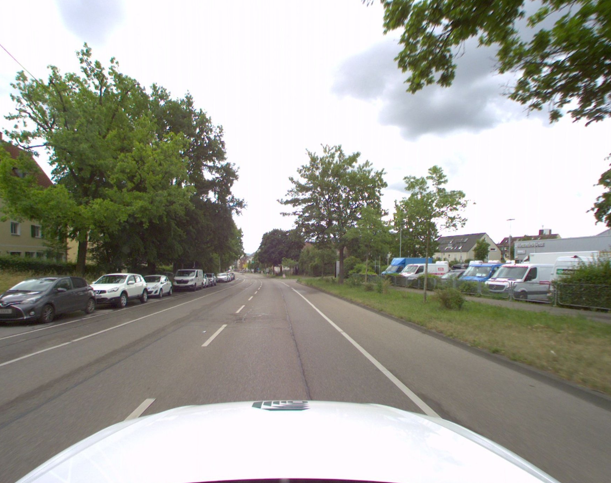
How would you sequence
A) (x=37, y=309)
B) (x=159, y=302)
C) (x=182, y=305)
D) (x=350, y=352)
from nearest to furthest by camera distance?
(x=350, y=352)
(x=37, y=309)
(x=182, y=305)
(x=159, y=302)

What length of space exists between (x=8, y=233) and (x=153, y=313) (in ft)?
97.2

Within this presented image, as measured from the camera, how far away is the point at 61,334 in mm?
8137

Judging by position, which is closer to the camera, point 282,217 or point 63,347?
point 63,347

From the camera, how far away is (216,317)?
11.6 meters

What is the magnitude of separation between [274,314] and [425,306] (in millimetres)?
5291

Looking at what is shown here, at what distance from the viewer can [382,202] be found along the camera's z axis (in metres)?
31.7

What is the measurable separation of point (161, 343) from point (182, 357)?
64.5 inches

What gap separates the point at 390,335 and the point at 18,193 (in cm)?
2070

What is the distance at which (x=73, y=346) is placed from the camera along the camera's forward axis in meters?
6.79

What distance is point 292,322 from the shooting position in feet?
34.2

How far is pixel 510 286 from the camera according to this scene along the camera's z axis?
19.7 m

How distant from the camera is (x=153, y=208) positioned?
21.1 m

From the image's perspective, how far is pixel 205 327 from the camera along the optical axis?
9.36m

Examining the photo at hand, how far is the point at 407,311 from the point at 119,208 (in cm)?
1816

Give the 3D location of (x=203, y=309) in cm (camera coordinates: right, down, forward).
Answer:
(-442, 288, 1407)

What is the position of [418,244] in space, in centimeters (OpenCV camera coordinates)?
(1519, 55, 4837)

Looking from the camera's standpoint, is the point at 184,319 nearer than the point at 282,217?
Yes

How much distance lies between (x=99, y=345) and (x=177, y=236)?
80.4ft

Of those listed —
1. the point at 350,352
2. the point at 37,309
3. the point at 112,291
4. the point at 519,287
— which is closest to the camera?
the point at 350,352

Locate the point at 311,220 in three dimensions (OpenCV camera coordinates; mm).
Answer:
(391, -1710, 28910)

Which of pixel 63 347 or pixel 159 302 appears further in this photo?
pixel 159 302

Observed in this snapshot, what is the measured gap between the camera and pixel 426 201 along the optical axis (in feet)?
44.2
